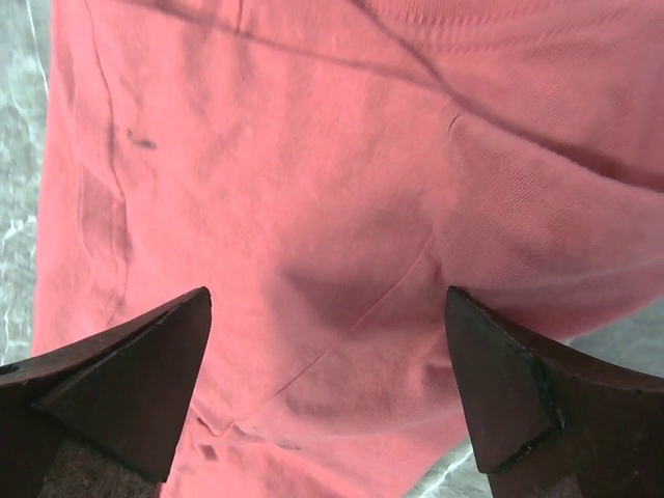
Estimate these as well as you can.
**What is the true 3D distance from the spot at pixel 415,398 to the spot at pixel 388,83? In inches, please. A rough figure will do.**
5 inches

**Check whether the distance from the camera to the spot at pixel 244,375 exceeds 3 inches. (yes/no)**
Yes

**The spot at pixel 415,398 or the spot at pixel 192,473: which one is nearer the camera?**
The spot at pixel 415,398

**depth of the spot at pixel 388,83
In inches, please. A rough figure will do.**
5 inches

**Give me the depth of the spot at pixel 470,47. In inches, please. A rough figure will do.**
5 inches

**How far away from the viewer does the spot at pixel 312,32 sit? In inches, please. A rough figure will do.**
6 inches

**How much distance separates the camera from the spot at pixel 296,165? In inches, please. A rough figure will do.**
6 inches

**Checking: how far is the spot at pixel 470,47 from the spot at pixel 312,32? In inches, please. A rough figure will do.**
2 inches

